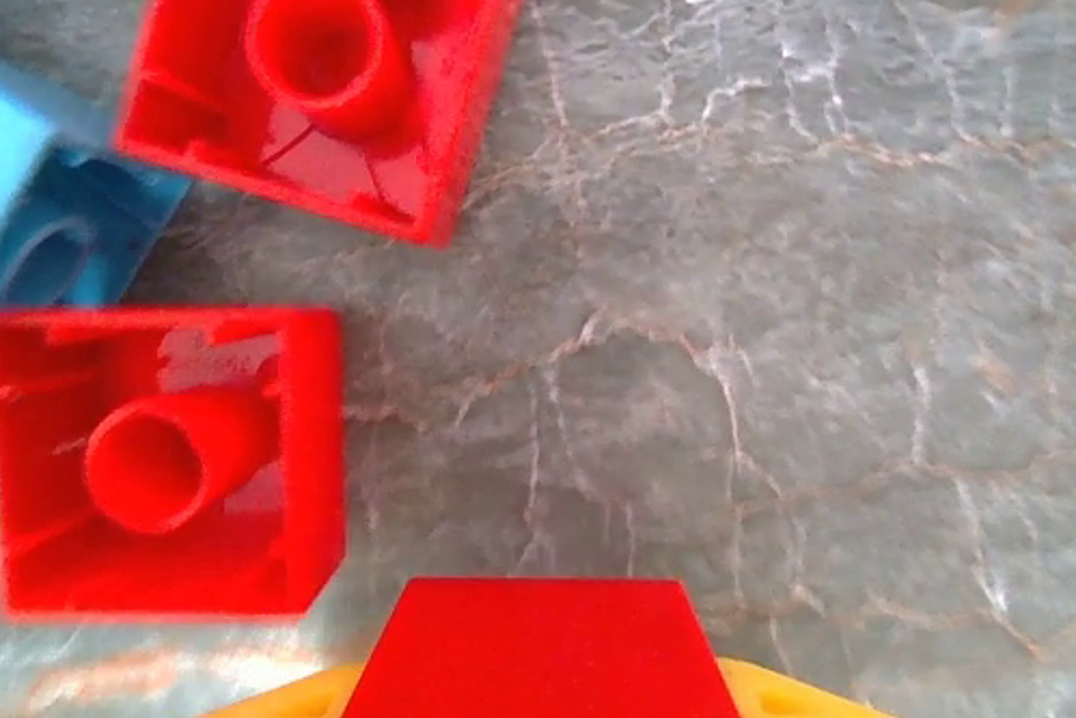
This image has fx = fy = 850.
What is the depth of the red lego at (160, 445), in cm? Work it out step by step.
Actual size: about 3.1 cm
Edge pixels: (158, 308), (164, 614)
Size in pixels = sqrt((164 - 158)^2 + (614 - 308)^2) = 306 px
Distance = focal length * actual size / size in pixels = 850 * 3.1 / 306 = 8.6 cm
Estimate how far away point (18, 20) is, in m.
0.10
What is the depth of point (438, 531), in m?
0.11
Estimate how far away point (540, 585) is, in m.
0.10
